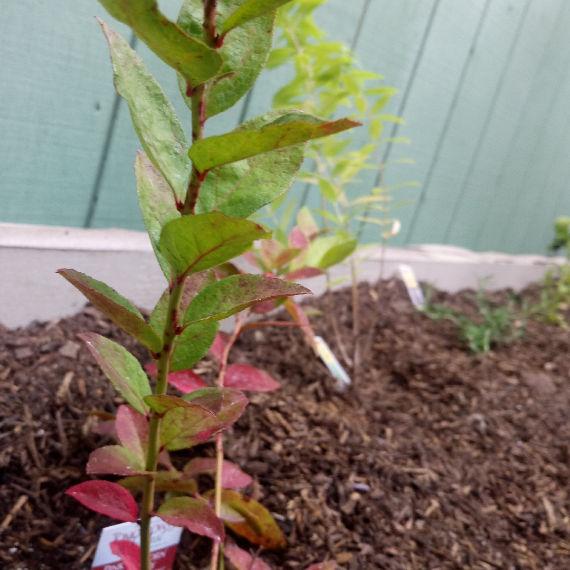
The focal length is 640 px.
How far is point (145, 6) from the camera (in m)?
0.171
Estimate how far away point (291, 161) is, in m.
0.211
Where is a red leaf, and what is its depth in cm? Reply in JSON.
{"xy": [106, 499], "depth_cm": 25.3}
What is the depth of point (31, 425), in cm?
35.2
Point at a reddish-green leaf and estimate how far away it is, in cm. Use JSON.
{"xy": [263, 138], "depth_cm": 18.1}
